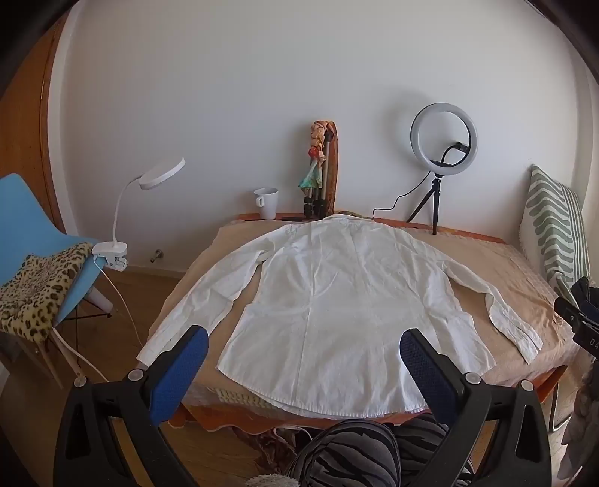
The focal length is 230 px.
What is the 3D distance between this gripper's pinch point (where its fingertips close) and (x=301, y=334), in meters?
0.236

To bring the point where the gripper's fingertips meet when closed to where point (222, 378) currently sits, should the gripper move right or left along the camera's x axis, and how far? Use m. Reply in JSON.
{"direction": "left", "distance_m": 0.116}

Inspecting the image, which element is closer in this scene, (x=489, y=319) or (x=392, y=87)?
(x=489, y=319)

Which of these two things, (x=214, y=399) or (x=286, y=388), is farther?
(x=214, y=399)

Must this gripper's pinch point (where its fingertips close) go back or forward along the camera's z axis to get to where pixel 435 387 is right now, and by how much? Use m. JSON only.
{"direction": "back", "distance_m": 0.062}

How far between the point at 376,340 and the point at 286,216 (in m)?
0.564

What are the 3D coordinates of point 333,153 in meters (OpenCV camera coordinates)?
(0.097, -0.339, 0.672)

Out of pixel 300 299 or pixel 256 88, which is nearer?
pixel 300 299

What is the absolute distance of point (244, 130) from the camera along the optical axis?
68.0cm

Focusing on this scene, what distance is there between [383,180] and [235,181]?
535mm

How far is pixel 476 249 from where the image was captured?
0.635 meters

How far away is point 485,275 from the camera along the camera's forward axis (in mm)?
511

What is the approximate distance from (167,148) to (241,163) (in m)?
0.329

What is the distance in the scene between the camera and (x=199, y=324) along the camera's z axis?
35.6 centimetres

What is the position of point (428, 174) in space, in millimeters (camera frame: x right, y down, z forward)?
(430, -291, 664)

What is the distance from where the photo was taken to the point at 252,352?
0.320 meters

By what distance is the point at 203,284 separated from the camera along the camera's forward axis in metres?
0.430

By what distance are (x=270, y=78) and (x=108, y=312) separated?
0.929 meters

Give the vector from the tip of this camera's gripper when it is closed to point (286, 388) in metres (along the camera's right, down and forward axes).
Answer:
(-0.022, 0.141, 0.148)

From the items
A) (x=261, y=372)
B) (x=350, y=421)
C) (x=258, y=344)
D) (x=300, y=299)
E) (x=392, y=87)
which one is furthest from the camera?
(x=392, y=87)

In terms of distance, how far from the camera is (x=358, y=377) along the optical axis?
0.940 ft

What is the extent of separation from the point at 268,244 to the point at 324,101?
49.9 centimetres

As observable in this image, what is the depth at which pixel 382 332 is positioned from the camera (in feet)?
1.160

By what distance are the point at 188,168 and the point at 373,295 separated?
78.5 cm

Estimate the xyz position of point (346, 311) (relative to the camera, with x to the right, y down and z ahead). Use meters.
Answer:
(0.078, 0.092, 0.398)

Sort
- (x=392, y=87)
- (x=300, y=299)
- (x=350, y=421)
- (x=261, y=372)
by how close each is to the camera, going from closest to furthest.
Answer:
(x=350, y=421) → (x=261, y=372) → (x=300, y=299) → (x=392, y=87)

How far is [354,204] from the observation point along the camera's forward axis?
801mm
